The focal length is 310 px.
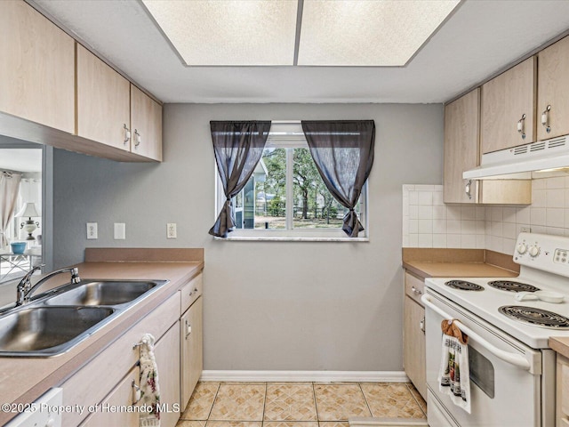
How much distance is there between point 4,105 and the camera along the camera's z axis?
3.38 feet

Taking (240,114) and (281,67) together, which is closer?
(281,67)

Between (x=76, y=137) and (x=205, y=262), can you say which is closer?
(x=76, y=137)

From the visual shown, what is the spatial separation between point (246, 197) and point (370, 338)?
1491 millimetres

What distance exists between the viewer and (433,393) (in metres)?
1.84

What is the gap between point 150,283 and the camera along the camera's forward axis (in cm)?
179

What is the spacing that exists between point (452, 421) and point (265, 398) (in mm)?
1192

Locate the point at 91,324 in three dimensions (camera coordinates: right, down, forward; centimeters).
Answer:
(-83, 48, 135)

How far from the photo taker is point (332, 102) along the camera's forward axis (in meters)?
2.40

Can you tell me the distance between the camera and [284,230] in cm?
258

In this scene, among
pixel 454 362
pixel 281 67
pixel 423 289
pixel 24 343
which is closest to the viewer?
pixel 24 343

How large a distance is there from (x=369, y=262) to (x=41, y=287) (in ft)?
6.92

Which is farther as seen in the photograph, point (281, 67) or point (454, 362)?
point (281, 67)

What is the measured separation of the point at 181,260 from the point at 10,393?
1686 mm

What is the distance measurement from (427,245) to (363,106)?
3.89 ft

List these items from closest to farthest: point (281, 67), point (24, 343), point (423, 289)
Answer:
point (24, 343) < point (281, 67) < point (423, 289)

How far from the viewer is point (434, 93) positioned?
2203 mm

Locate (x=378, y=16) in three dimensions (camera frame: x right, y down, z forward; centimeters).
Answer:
(39, -82, 130)

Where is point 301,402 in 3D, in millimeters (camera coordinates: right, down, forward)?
(119, 1302, 2158)

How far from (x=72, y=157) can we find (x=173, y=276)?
135 centimetres

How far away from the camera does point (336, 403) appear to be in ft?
7.06

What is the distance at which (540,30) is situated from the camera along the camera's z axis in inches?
55.5

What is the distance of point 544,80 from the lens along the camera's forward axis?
4.96 ft
